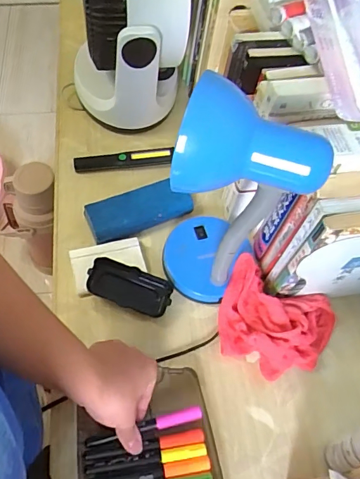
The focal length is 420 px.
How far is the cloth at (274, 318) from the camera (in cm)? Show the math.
Edges: (223, 293), (323, 350)
Real span ≈ 14.3 cm
Apparent span = √((323 - 223)² + (350 - 293)²) = 115 px
Depth = focal length × real span / apparent span = 420 × 14.3 / 115 = 52.2 cm
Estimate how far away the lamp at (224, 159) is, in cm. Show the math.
Edges: (289, 126), (186, 298)
Real span ≈ 22.5 cm
Apparent span = √((289 - 186)² + (298 - 126)²) = 200 px
Depth = focal length × real span / apparent span = 420 × 22.5 / 200 = 47.2 cm
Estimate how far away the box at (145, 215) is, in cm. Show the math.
Edges: (90, 228), (191, 195)
Real span ≈ 16.0 cm
Apparent span = √((191 - 90)² + (228 - 195)²) = 106 px
Depth = focal length × real span / apparent span = 420 × 16.0 / 106 = 63.4 cm
